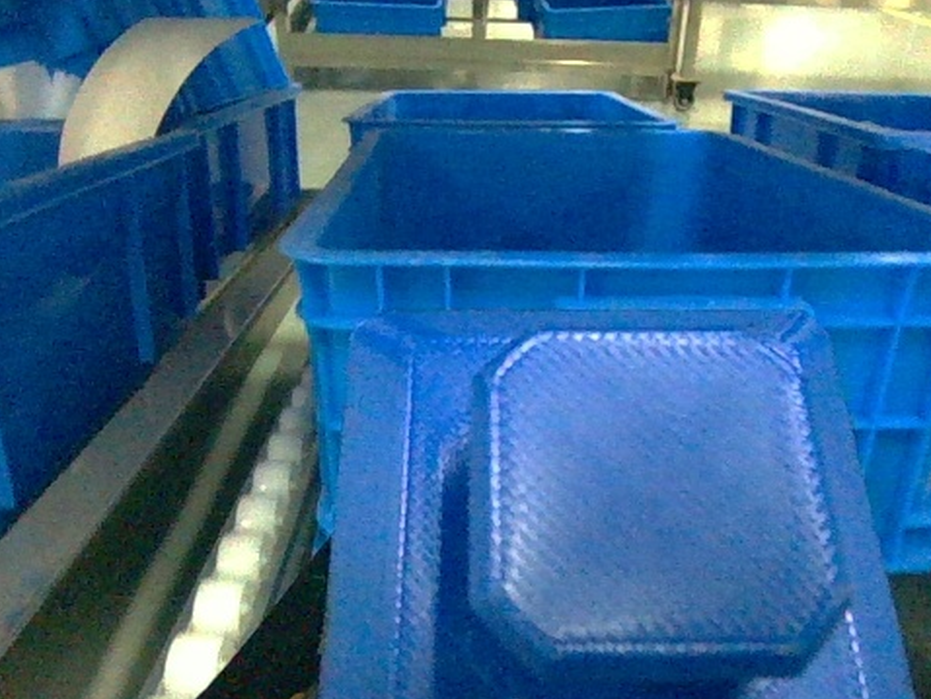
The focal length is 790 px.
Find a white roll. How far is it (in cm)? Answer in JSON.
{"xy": [223, 598], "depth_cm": 36.7}
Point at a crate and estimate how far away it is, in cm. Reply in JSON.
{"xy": [659, 219], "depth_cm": 73.2}
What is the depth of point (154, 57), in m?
0.63
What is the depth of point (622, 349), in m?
0.06
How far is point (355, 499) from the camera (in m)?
0.06
